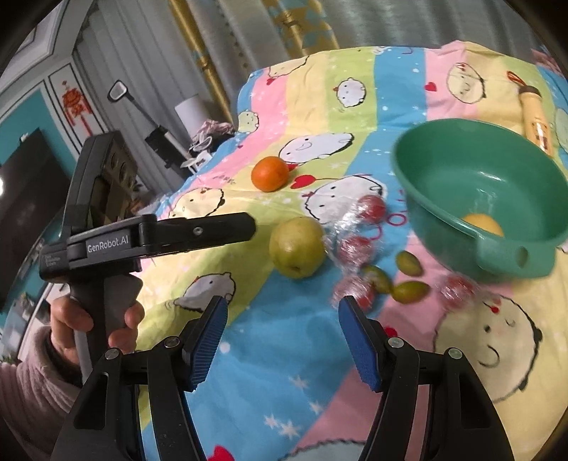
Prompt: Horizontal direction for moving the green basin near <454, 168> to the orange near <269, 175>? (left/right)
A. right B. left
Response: B

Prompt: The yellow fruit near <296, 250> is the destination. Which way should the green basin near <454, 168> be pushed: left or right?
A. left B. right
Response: A

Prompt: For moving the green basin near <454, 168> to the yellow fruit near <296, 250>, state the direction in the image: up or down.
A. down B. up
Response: A

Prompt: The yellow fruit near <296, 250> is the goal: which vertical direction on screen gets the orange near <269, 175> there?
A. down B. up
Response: A

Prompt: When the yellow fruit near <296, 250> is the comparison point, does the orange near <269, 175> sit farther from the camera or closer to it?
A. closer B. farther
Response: B

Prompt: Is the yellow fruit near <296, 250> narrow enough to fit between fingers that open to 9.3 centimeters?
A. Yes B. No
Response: A

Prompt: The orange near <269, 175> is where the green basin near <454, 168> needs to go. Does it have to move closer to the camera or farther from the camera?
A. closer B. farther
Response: B

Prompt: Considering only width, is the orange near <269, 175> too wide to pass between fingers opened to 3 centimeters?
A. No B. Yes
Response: B

